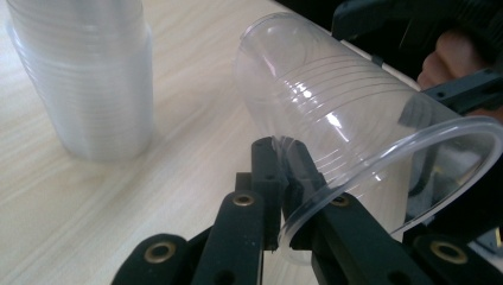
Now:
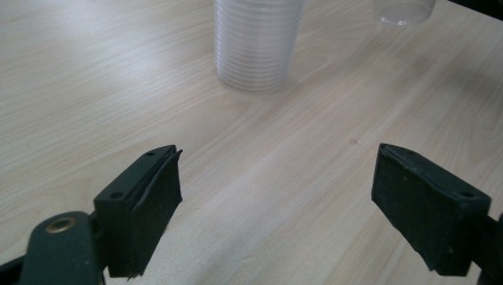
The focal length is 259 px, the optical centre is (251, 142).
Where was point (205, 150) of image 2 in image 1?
[36, 258]
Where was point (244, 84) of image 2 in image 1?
[95, 155]
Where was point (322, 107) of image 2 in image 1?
[192, 168]
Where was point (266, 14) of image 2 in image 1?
[95, 92]
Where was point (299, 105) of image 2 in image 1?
[166, 169]
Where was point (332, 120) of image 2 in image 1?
[203, 183]
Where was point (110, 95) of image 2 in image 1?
out of view
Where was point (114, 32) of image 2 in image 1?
out of view
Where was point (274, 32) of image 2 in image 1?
[115, 106]
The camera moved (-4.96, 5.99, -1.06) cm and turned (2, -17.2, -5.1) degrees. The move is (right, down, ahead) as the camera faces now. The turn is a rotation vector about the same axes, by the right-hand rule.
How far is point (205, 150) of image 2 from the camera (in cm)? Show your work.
Match in image 1: (36, 258)
Lens distortion: small
Without the rotation = (36, 258) rotated by (-2, 17.2, 5.1) degrees = (134, 234)
Parallax in y = 234 - 150 = 84 px
Pixels from centre = 234 - 142 = 92 px
Depth = (focal length * move down - pixels from centre * move ahead) / parallax = (259 * 5.99 - 92 * (-1.06)) / 84 = (1551.41 - (-97.52)) / 84 = 1648.93 / 84 = 19.6 cm
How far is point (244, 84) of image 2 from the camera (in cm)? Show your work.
Match in image 1: (95, 155)
Lens distortion: small
Without the rotation = (95, 155) rotated by (-2, 17.2, 5.1) degrees = (186, 153)
Parallax in y = 153 - 84 = 69 px
Pixels from centre = 153 - 142 = 11 px
Depth = (focal length * move down - pixels from centre * move ahead) / parallax = (259 * 5.99 - 11 * (-1.06)) / 69 = (1551.41 - (-11.66)) / 69 = 1563.07 / 69 = 22.7 cm
